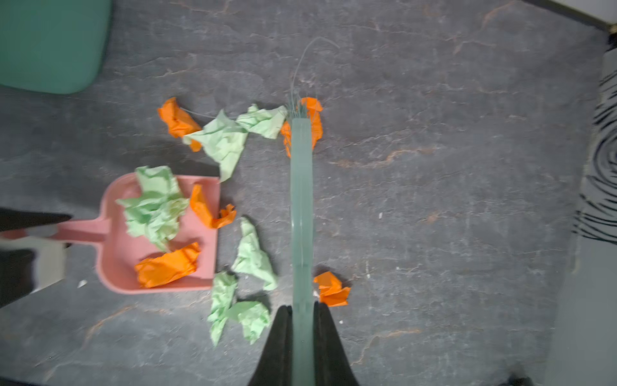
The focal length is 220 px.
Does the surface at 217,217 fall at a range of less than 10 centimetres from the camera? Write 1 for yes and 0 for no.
0

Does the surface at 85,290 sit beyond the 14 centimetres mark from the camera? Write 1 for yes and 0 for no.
1

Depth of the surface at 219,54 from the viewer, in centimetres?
The depth is 31.9 centimetres.

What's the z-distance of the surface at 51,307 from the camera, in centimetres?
Roughly 29.6 centimetres.

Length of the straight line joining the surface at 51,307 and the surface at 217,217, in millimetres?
I'd say 252 millimetres.

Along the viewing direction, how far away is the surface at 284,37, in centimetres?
Around 32.7 centimetres.

